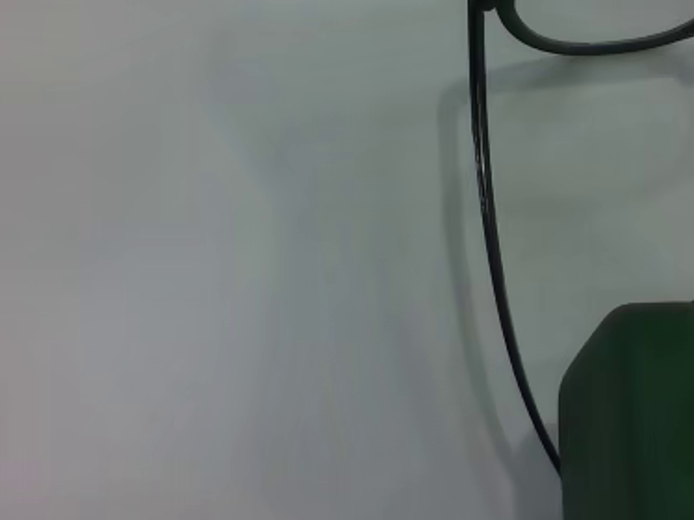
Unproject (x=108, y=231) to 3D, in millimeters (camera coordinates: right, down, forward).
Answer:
(-69, -9, 336)

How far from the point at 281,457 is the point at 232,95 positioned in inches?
4.31

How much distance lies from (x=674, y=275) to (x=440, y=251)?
2.45 inches

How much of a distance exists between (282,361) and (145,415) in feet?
0.132

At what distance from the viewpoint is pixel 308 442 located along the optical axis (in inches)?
11.80

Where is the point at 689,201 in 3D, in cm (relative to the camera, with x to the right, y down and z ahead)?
(9.0, -1.5, 29.2)

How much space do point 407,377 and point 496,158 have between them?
66mm

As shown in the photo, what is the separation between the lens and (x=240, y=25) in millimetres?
347

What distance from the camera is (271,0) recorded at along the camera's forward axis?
0.347m

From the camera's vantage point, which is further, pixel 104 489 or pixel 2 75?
pixel 2 75

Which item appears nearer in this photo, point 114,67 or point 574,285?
point 574,285

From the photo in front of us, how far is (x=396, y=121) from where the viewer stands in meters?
0.323

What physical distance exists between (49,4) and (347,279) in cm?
14.1

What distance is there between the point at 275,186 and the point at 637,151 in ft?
0.337

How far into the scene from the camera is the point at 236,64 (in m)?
0.343

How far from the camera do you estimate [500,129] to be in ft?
1.027

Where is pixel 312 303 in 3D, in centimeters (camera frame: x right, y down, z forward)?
(-0.9, 1.2, 31.2)

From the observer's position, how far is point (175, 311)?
32.2 centimetres

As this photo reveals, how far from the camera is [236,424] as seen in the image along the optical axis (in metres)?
0.307

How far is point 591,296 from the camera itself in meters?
0.291

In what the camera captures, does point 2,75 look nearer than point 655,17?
No
